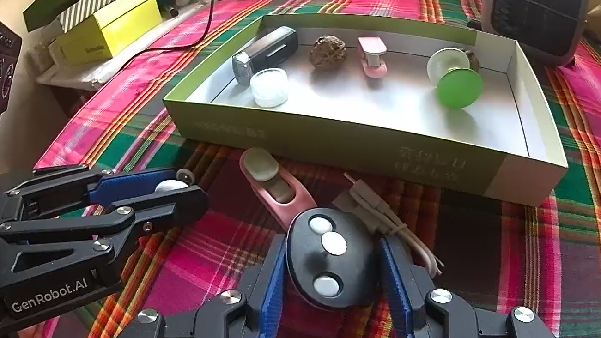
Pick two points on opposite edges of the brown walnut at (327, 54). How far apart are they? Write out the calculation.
Actual size ≈ 3.0 cm
Opposite edges: (308, 54), (346, 54)
Size in the image = 346 − 308 = 38 px
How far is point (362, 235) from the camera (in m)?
0.120
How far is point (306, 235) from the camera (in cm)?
11.3
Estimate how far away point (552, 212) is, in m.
0.127
